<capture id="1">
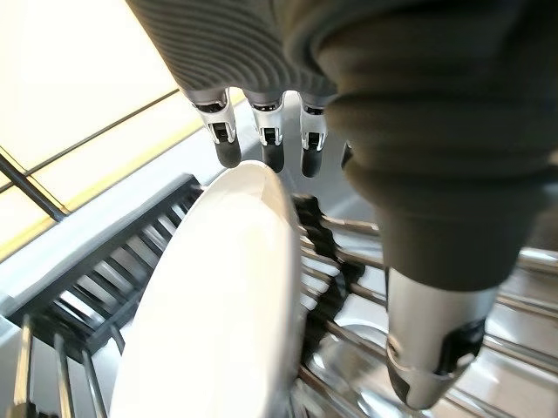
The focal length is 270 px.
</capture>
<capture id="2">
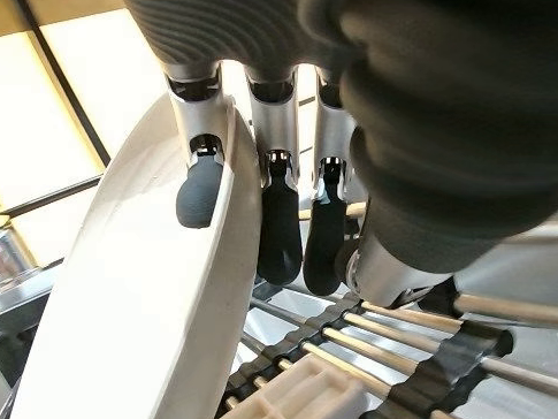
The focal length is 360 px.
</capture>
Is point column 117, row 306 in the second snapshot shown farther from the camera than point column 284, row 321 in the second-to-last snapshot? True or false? true
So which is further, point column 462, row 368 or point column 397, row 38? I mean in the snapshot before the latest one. point column 462, row 368
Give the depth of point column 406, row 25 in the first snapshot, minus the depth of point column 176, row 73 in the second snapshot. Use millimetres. -56 millimetres
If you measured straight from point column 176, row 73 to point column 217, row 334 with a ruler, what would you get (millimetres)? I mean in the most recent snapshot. 68 millimetres
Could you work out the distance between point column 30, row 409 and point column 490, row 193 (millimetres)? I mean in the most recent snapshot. 245 millimetres
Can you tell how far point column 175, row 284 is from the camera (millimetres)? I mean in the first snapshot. 224 millimetres
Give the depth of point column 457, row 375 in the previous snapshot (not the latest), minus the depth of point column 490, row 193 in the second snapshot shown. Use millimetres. 24 millimetres
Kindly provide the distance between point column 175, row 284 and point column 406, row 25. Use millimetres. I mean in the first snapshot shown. 227 millimetres
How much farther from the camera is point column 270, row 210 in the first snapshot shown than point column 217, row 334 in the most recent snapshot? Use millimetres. 74 millimetres
